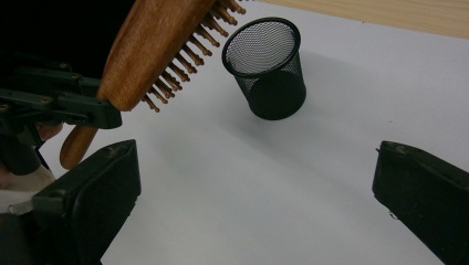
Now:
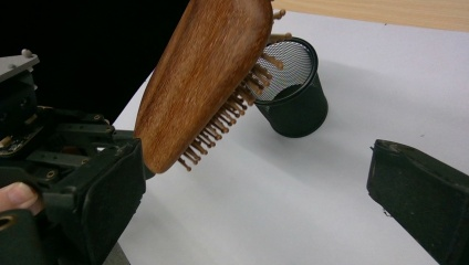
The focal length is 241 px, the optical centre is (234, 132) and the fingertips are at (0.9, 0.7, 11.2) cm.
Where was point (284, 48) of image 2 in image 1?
[269, 28]
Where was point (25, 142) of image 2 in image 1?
out of view
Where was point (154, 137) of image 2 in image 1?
[120, 72]
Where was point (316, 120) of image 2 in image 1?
[294, 104]
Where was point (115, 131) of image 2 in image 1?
[81, 78]
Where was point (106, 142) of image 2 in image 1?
[71, 91]
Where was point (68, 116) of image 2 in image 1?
[29, 60]
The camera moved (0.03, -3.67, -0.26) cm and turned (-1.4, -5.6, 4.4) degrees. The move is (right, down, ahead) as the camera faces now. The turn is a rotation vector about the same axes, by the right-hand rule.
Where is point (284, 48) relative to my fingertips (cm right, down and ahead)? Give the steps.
Same point in image 1: (269, 28)
Lens distortion: small
With the camera's turn undone = (269, 28) rotated by (1.4, 5.6, -4.4) degrees = (285, 16)
Parallax in y = 16 - 48 = -32 px
Pixels from centre = 16 - 132 = -116 px
Depth = (focal length * move down - pixels from centre * move ahead) / parallax = (241 * (-3.67) - (-116) * (-0.26)) / (-32) = (-884.47 - 30.16) / (-32) = -914.63 / (-32) = 28.6 cm
Right of the camera = (x - centre x) * depth / focal length = (284 - 234) * 28.6 / 241 = 5.9 cm
Down from the camera = (y - centre y) * depth / focal length = (48 - 132) * 28.6 / 241 = -10.0 cm
Offset = (right, down, depth) - fingertips = (5.9, -10.0, 28.6) - (0.9, 0.7, 11.2) = (5.0, -10.7, 17.4) cm
Between the fingers? no
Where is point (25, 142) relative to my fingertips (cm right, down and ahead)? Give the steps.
Same point in image 1: out of view, so can't triangulate
Estimated depth ~ 18.5 cm
Right of the camera = (x - centre x) * depth / focal length = (25 - 234) * 18.5 / 241 = -16.0 cm
Down from the camera = (y - centre y) * depth / focal length = (142 - 132) * 18.5 / 241 = 0.8 cm
Offset = (right, down, depth) - fingertips = (-16.0, 0.8, 18.5) - (0.9, 0.7, 11.2) = (-16.9, 0.1, 7.3) cm
Between the fingers? no
